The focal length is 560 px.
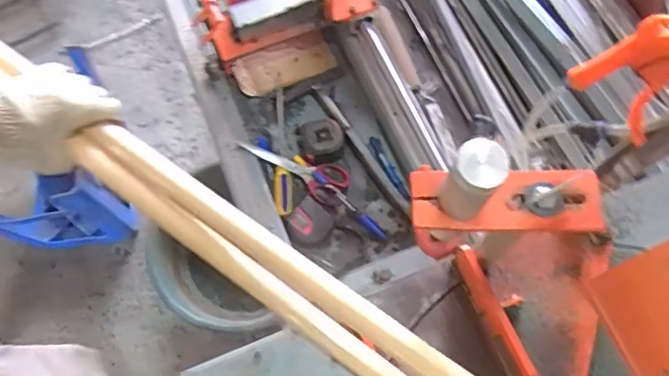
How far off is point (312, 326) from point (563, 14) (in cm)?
146.2

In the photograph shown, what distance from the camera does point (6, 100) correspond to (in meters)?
0.494

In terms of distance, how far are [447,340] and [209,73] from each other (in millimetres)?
499

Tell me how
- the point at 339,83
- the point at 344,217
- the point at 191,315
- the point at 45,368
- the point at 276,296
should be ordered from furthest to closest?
the point at 191,315 > the point at 339,83 > the point at 344,217 > the point at 45,368 > the point at 276,296

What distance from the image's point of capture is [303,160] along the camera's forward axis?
82.0 cm

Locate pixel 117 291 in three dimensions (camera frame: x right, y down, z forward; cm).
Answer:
(-54.5, 26.0, 139.9)

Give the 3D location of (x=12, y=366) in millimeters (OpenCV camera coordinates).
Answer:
(-372, 206, 638)

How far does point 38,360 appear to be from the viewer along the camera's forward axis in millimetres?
682

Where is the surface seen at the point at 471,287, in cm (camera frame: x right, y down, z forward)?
(15.0, 10.9, 63.1)

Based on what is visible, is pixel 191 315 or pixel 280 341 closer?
pixel 280 341

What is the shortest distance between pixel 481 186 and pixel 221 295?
1.044 meters

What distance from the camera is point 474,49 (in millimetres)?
1608

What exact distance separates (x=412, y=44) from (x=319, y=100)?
2.732 feet

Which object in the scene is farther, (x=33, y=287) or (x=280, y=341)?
(x=33, y=287)

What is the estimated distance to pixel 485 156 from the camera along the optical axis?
0.389m

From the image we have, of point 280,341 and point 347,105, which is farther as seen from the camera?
point 347,105

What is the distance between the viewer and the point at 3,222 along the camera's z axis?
115.2 cm

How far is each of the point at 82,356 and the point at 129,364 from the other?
0.557 m

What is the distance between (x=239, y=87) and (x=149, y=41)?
94.3 cm

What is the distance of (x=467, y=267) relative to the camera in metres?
0.630

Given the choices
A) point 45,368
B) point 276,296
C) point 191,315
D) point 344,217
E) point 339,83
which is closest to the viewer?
point 276,296

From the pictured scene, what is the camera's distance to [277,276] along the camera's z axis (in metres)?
0.549

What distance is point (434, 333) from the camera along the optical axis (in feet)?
2.145
